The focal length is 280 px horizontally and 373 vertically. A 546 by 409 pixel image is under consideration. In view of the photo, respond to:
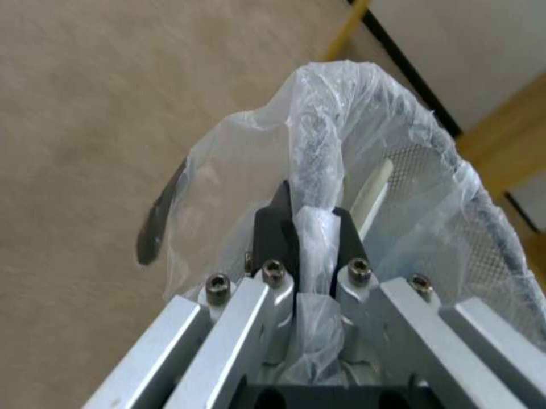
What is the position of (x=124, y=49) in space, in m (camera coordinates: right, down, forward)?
(-0.279, -0.224, 0.513)

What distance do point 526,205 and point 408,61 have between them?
0.870 meters

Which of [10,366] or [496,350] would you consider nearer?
[496,350]

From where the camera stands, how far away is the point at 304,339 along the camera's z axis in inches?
3.65

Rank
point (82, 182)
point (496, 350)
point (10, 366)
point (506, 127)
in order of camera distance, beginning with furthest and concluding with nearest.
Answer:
point (506, 127), point (82, 182), point (10, 366), point (496, 350)

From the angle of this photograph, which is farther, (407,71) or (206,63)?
(407,71)

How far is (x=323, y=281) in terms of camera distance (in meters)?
0.101

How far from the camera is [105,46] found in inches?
19.38

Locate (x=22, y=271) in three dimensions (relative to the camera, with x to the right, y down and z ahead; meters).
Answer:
(-0.298, 0.057, 0.322)

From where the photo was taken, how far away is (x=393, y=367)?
3.16 inches

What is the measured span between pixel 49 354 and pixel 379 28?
1.466 meters

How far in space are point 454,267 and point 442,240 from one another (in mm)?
18

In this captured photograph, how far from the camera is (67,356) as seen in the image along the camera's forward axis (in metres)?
0.318

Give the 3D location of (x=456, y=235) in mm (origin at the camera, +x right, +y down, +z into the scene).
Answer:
(136, 15, 201)

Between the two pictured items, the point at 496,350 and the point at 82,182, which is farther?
the point at 82,182

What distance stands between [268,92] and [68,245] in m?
0.506

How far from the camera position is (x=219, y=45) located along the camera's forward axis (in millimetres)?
666

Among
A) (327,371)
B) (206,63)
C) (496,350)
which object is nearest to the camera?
(496,350)

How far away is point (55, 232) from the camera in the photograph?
0.354m

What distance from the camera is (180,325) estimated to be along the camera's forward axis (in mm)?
77

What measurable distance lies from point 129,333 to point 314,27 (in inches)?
37.34

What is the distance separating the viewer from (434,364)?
0.064 metres

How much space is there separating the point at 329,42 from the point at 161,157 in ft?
2.542
